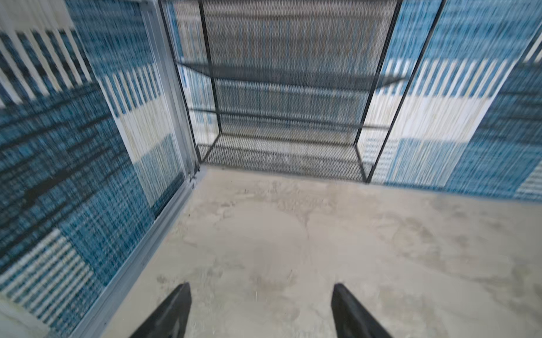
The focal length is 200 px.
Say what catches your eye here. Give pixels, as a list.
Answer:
- black mesh shelf (283, 80)

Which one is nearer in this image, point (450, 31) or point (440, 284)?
point (440, 284)

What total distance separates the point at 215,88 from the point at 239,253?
0.326m

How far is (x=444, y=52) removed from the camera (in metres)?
0.356

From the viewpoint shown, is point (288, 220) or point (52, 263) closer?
point (52, 263)

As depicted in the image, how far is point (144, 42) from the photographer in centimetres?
35.5

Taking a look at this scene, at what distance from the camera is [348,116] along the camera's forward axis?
0.431 metres

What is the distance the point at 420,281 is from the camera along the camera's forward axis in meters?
0.312

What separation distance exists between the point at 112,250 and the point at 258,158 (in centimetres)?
33.7

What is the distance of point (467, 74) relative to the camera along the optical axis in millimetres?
370

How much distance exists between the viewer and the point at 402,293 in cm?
29.8

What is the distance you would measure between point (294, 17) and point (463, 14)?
0.880 ft

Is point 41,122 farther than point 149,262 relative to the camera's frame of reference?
No

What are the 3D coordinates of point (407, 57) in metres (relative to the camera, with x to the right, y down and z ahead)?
(0.247, -0.191, 0.366)

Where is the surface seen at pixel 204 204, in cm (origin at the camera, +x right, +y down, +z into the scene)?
(-14.5, 7.1, 41.9)

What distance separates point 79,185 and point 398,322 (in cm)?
46.9

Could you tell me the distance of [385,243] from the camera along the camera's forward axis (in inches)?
14.15

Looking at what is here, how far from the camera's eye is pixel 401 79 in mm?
387
